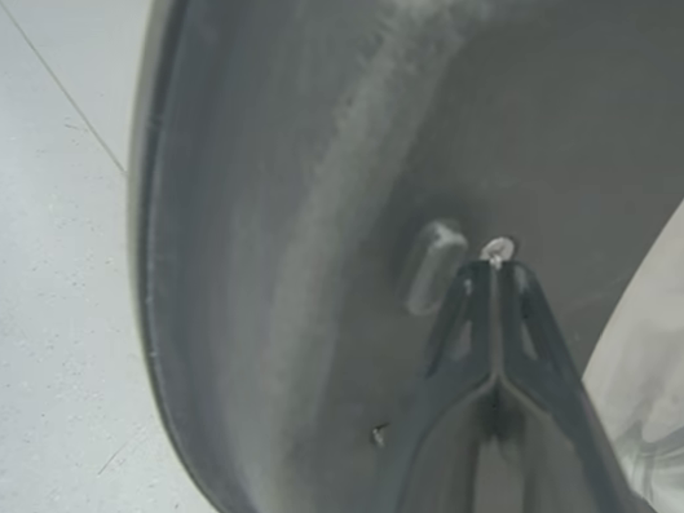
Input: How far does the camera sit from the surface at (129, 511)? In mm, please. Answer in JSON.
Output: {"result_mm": 615}
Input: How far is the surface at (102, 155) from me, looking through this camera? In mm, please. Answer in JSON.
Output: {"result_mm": 957}
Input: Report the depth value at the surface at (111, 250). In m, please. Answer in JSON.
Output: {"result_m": 0.833}
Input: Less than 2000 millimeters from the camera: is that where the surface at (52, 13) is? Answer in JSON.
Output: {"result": true}
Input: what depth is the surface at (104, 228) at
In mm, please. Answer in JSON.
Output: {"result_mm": 860}
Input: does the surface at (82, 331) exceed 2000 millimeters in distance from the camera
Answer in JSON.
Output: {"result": false}
